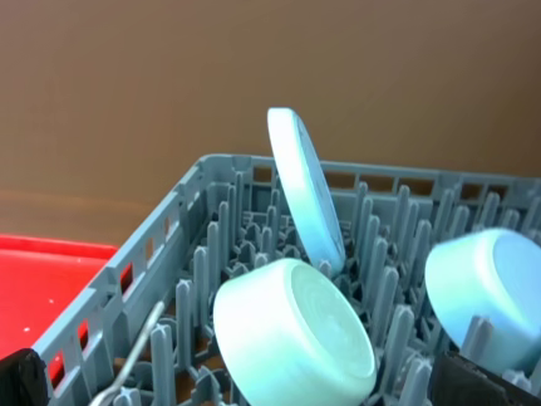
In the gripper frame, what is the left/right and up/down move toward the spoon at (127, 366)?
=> left 83 millimetres; down 154 millimetres
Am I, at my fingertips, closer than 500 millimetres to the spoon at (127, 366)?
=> yes
